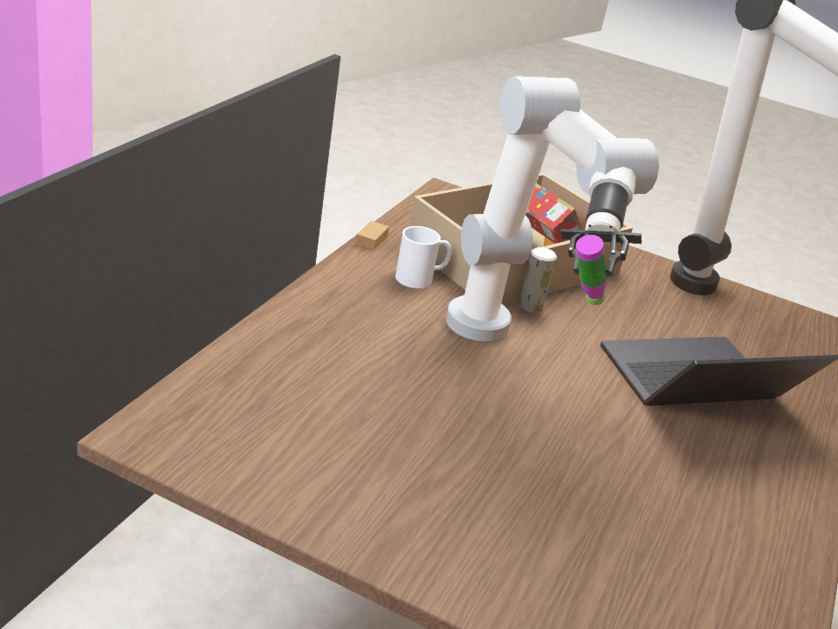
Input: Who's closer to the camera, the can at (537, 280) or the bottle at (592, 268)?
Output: the bottle
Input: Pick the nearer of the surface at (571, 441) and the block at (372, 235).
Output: the surface at (571, 441)
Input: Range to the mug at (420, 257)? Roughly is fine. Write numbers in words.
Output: two hundred nine centimetres
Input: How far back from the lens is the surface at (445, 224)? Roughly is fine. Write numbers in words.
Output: two hundred sixteen centimetres
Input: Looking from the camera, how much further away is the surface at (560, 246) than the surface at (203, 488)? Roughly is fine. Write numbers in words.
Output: sixty-two centimetres
